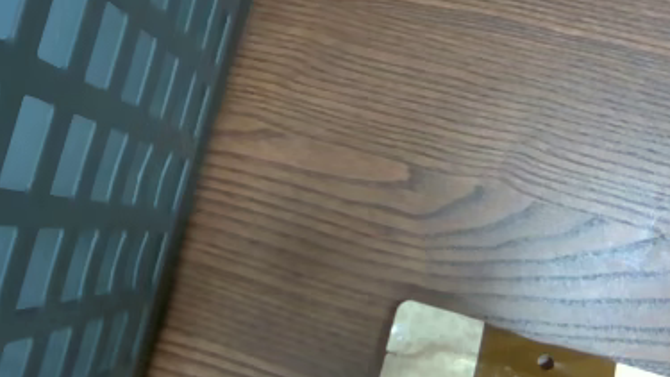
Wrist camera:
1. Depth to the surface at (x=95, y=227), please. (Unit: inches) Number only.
8.4
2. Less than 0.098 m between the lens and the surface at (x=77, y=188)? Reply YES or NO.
NO
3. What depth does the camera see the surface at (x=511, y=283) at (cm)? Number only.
29.1
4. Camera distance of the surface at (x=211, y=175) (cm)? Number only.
32.8
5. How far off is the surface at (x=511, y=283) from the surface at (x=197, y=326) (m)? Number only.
0.171
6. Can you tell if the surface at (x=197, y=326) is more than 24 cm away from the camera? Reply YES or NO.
YES
